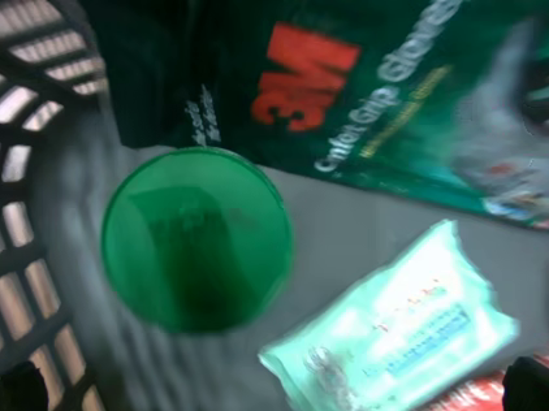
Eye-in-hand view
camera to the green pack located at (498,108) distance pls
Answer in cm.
15.3 cm
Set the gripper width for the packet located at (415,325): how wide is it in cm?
7.5 cm
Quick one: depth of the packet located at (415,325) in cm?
22.3 cm
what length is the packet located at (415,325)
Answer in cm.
12.4 cm
